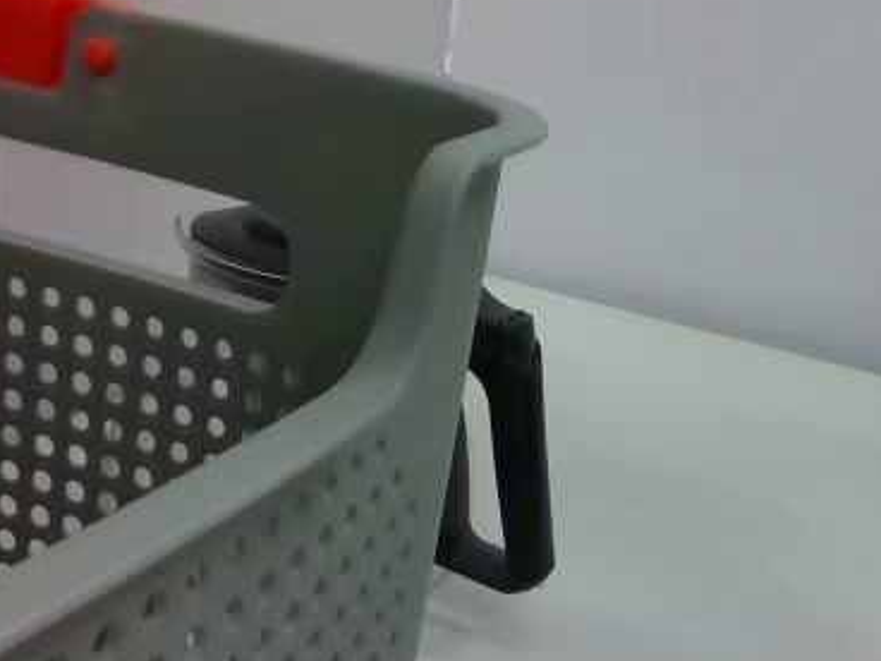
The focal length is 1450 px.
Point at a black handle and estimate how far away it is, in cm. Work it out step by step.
Pixel: (503, 350)
Edges: (490, 588), (533, 328)
Size in the image = sqrt((533 - 490)^2 + (588 - 328)^2) = 264 px
True size ≈ 8.7 cm
Depth = focal length * true size / size in the image = 1450 * 8.7 / 264 = 47.8 cm
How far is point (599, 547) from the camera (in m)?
0.564
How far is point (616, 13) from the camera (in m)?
0.825
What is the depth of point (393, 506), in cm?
27.9
